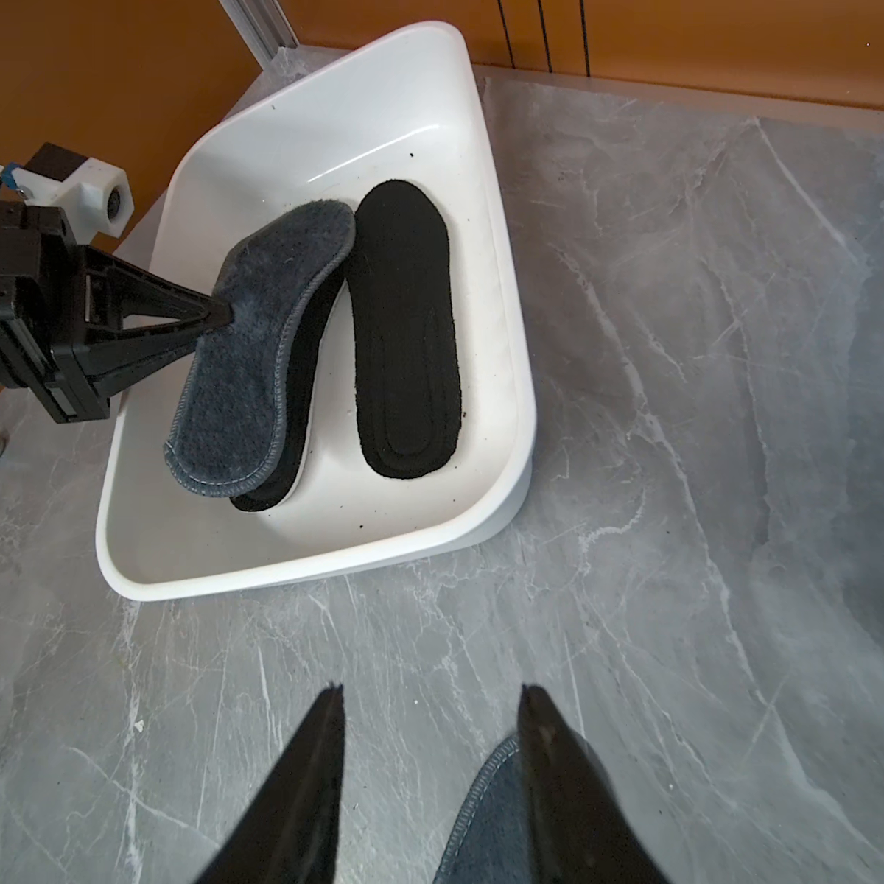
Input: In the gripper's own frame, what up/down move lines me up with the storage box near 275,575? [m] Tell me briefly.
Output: It's 0.067 m down in the gripper's frame.
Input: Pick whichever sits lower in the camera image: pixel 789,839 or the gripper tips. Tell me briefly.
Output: In the camera image, pixel 789,839 appears lower than the gripper tips.
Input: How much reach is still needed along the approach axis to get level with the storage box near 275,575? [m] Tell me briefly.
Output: 0.111 m more.
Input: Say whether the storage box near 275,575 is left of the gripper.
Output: yep
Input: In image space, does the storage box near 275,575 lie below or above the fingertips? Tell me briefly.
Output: The storage box near 275,575 appears above the fingertips in the shot.
